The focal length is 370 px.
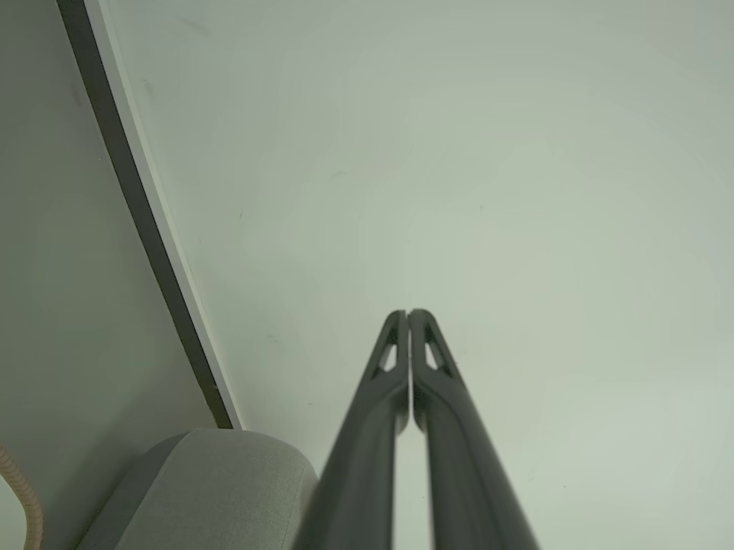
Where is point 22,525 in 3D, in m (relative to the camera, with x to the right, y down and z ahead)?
(-0.333, 0.241, 0.354)

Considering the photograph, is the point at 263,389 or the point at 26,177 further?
the point at 263,389

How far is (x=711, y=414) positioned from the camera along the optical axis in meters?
0.79

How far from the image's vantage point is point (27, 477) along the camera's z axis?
1.648 ft

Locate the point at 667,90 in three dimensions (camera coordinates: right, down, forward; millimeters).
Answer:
(436, -270, 502)

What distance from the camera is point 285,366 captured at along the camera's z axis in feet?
2.80

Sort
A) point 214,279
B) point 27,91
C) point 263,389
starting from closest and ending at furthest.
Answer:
point 27,91, point 214,279, point 263,389

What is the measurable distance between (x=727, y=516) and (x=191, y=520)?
1524mm

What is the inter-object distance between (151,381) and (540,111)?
2.771ft

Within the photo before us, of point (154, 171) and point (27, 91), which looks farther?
point (154, 171)

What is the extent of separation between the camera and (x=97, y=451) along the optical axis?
0.62 metres

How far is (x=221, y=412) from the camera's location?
94.9cm

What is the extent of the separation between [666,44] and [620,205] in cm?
23.3

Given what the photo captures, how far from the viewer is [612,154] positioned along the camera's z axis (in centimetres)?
55.5

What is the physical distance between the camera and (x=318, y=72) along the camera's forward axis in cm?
55.0

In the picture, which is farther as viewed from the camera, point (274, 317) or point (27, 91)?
point (274, 317)

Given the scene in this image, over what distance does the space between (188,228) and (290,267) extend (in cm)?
19.4

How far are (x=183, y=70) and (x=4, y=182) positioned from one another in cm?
27.4

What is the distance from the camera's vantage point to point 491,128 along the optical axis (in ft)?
1.84

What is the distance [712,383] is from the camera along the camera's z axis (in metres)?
0.75

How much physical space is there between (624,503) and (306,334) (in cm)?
108.5

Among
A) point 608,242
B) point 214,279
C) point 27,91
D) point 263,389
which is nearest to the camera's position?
point 27,91

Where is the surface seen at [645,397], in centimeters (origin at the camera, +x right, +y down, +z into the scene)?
(64.6, 28.5, 79.0)
